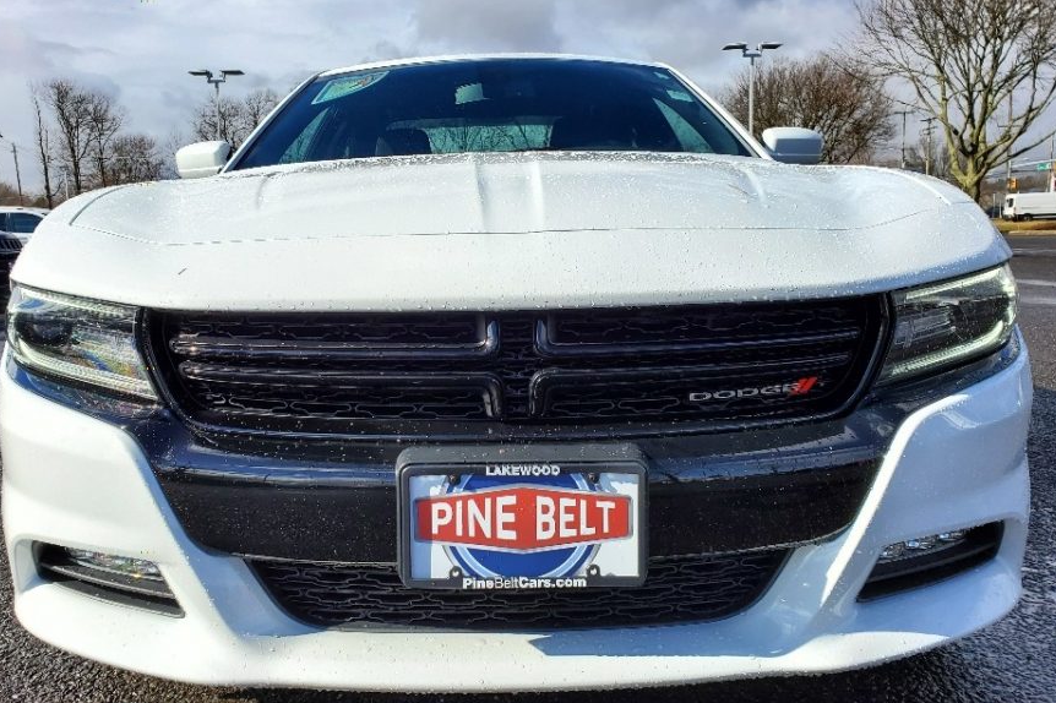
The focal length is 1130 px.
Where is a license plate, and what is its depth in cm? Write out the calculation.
Pixel: (523, 517)
Edge pixels: (401, 519), (643, 517)
Apparent size = √((643 − 401)² + (519 − 517)²) = 242 px
Actual size ≈ 37.3 cm
Depth = focal length × actual size / apparent size = 1130 × 37.3 / 242 = 174.2 cm
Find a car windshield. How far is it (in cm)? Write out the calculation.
Pixel: (491, 110)
Edge pixels: (260, 132), (708, 107)
Apparent size = √((708 − 260)² + (132 − 107)²) = 449 px
Actual size ≈ 127.0 cm
Depth = focal length × actual size / apparent size = 1130 × 127.0 / 449 = 319.6 cm
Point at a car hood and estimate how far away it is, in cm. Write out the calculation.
Pixel: (507, 234)
Edge pixels: (22, 256), (985, 227)
Apparent size = √((985 − 22)² + (256 − 227)²) = 963 px
Actual size ≈ 163.0 cm
Depth = focal length × actual size / apparent size = 1130 × 163.0 / 963 = 191.3 cm
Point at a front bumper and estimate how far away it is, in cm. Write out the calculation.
Pixel: (284, 650)
Edge pixels: (20, 577), (1019, 562)
Apparent size = √((1019 − 20)² + (577 − 562)²) = 999 px
Actual size ≈ 161.3 cm
Depth = focal length × actual size / apparent size = 1130 × 161.3 / 999 = 182.5 cm
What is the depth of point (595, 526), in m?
1.742
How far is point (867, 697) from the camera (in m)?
2.175
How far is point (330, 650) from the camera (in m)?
1.794
